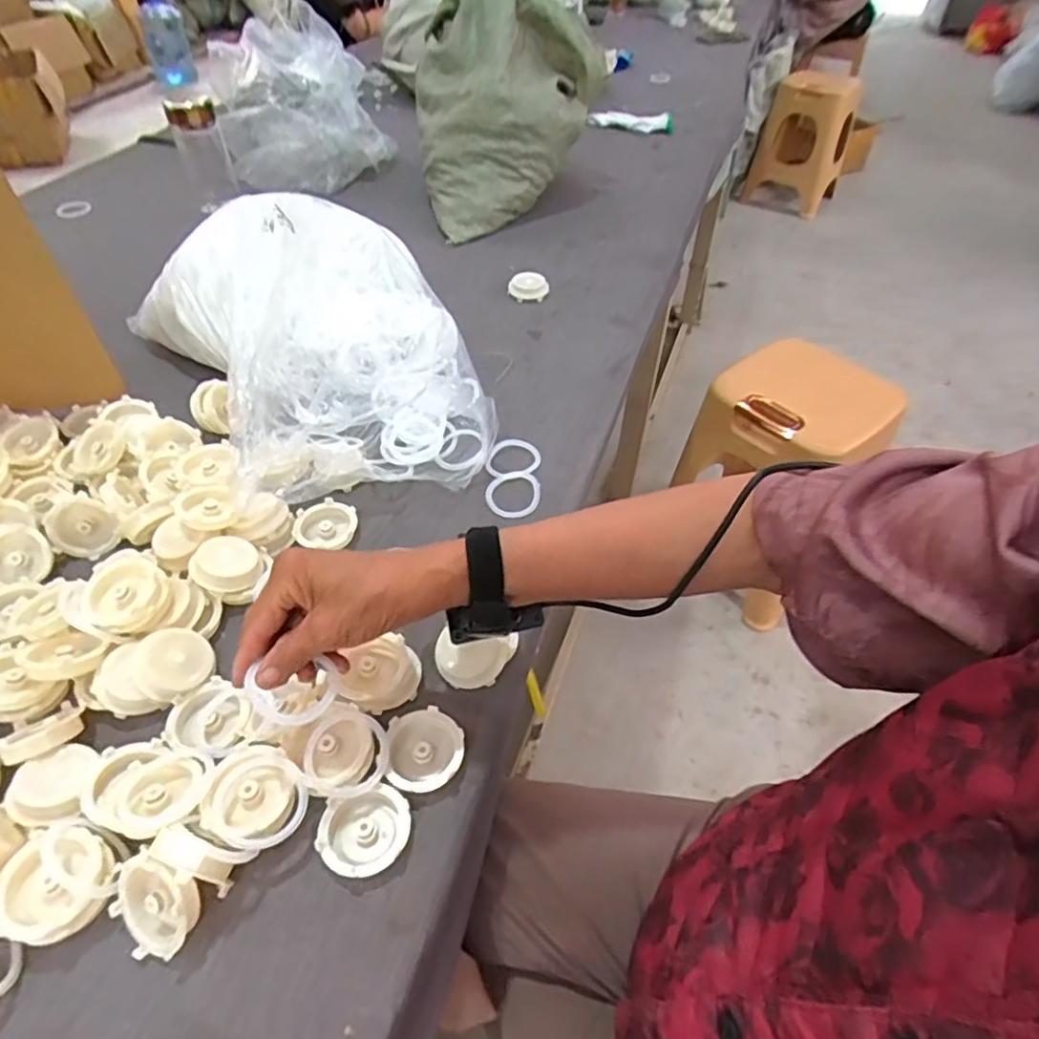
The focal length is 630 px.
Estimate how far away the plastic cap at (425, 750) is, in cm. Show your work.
Endpoints: (425, 708), (425, 795)
Actual span ≈ 6.3 cm
Span in pixels = 795 − 708 = 87 px
Distance = focal length × actual span ÷ span in pixels = 630 × 6.3 ÷ 87 = 45.6 cm
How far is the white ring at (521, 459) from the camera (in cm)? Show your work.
Endpoints: (485, 464), (540, 464)
Actual span ≈ 6.0 cm
Span in pixels = 540 − 485 = 55 px
Distance = focal length × actual span ÷ span in pixels = 630 × 6.0 ÷ 55 = 68.7 cm
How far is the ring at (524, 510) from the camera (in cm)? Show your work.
Endpoints: (484, 494), (541, 494)
Actual span ≈ 5.8 cm
Span in pixels = 541 − 484 = 57 px
Distance = focal length × actual span ÷ span in pixels = 630 × 5.8 ÷ 57 = 64.1 cm
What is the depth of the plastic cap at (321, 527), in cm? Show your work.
Endpoints: (293, 524), (358, 524)
Actual span ≈ 6.2 cm
Span in pixels = 358 − 293 = 65 px
Distance = focal length × actual span ÷ span in pixels = 630 × 6.2 ÷ 65 = 60.1 cm
